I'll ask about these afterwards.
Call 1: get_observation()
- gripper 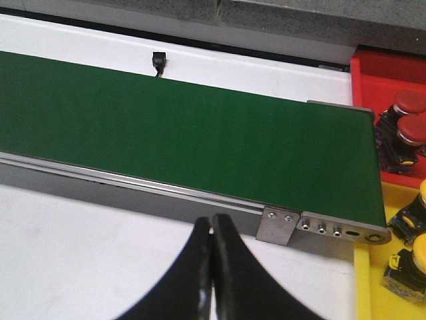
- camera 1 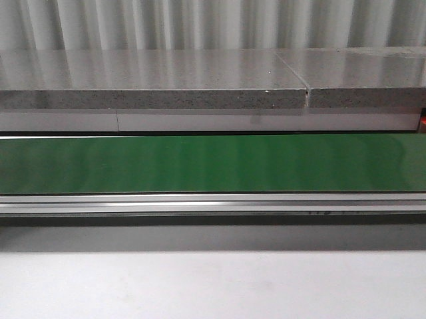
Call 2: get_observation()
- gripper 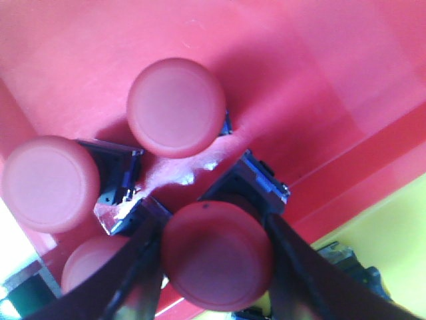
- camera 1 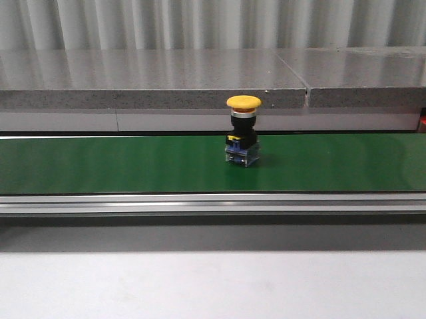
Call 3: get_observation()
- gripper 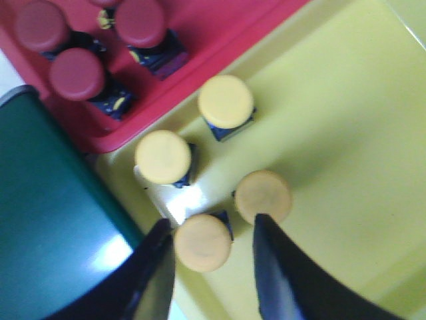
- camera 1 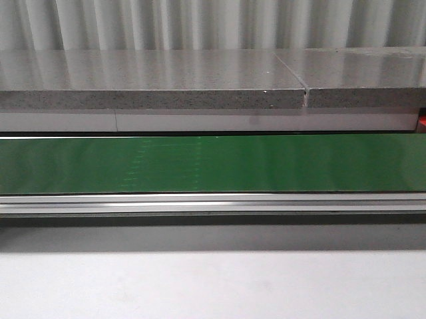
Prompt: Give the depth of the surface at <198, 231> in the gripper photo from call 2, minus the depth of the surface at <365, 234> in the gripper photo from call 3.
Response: -18.4 cm.

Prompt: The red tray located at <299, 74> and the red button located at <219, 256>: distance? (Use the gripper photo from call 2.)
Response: 13.4 cm.

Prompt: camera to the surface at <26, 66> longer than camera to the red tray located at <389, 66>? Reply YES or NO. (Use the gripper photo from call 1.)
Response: NO.

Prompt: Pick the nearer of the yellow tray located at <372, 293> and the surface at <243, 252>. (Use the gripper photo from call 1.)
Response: The surface at <243, 252>.

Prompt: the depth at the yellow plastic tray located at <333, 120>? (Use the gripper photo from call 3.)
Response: 29.3 cm.

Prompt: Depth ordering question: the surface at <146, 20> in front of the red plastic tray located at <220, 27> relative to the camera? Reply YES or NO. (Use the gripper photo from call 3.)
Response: YES.

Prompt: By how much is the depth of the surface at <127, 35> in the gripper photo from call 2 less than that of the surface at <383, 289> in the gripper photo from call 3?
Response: 7.7 cm.

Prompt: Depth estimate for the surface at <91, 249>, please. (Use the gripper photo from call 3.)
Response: 22.8 cm.

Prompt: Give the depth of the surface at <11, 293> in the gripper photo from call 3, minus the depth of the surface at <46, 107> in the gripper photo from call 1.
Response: -14.3 cm.

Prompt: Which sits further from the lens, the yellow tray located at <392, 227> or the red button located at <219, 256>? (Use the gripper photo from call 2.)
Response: The yellow tray.

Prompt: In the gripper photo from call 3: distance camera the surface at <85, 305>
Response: 6.6 cm.

